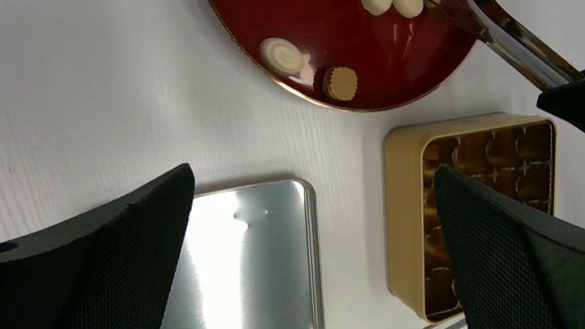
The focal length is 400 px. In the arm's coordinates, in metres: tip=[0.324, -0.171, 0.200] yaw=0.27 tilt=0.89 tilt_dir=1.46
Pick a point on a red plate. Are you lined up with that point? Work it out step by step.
Red plate: at (402, 58)
Going straight down, the gripper lands at: (218, 133)
Gap right in the image ≈ 0.174 m
Gap up in the image ≈ 0.066 m
Image right, in the arm's axes = (cos(yaw), sin(yaw)) = (cos(0.27), sin(0.27)) = (0.964, 0.267)
Image up, in the arm's axes = (-sin(yaw), cos(yaw)) = (-0.267, 0.964)
Move = gap right × image right + gap up × image up = 0.174 × (0.964, 0.267) + 0.066 × (-0.267, 0.964) = (0.150, 0.110) m
Target = tip + move = (0.324, -0.171) + (0.150, 0.110) = (0.474, -0.061) m
Length of the move = √(0.150² + 0.110²) = 0.186 m
Lined up (within 0.02 m)? 0.186 ≥ 0.02, so no
